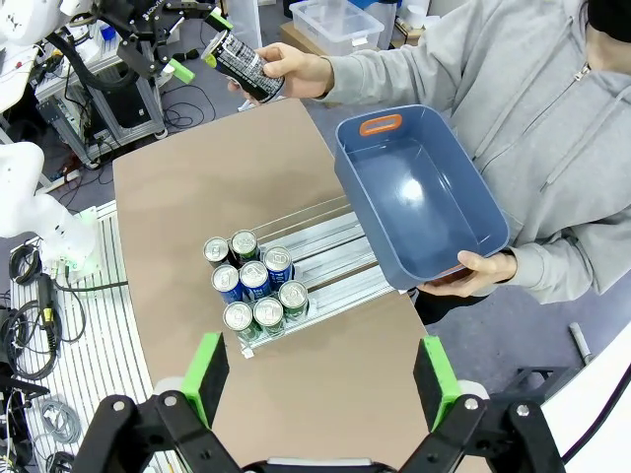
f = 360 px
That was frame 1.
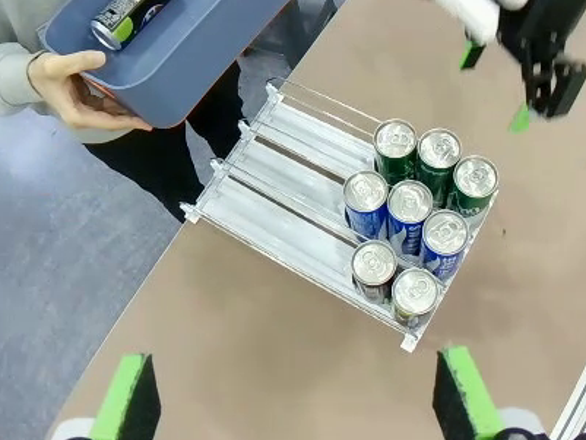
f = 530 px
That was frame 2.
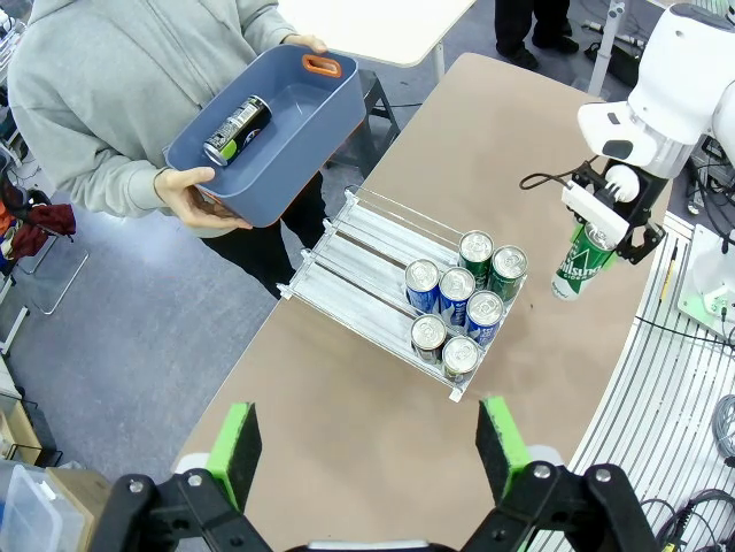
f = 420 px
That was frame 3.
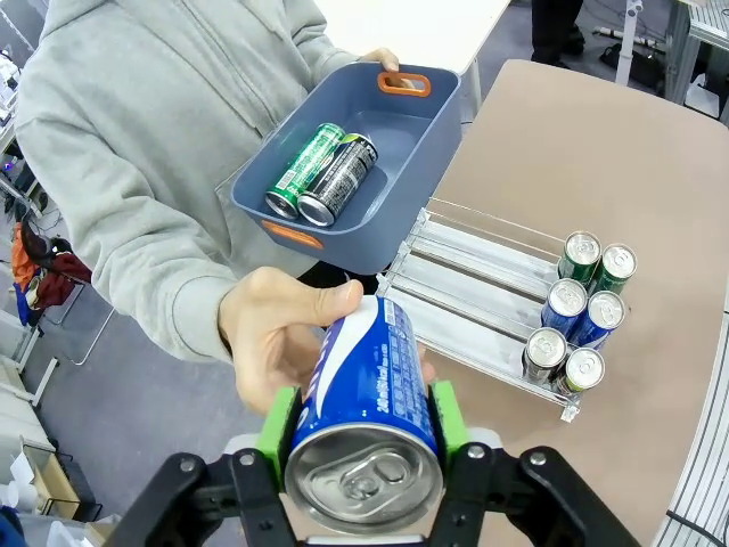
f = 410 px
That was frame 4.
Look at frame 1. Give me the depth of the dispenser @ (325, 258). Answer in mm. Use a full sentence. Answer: The dispenser @ (325, 258) lies at roughly 794 mm from the camera.
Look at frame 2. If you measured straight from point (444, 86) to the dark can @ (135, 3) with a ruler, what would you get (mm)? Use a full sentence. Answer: The segment joining point (444, 86) and the dark can @ (135, 3) has a length of 470 mm.
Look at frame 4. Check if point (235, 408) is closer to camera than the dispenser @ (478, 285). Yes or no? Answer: No.
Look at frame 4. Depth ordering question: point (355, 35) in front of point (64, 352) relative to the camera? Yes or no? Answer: Yes.
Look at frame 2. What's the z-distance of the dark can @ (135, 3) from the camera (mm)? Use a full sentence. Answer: The distance between the lens and the dark can @ (135, 3) is 590 mm.
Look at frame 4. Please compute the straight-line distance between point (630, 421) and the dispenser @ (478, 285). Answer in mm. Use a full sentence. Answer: As the crow flies, point (630, 421) to the dispenser @ (478, 285) is 334 mm.
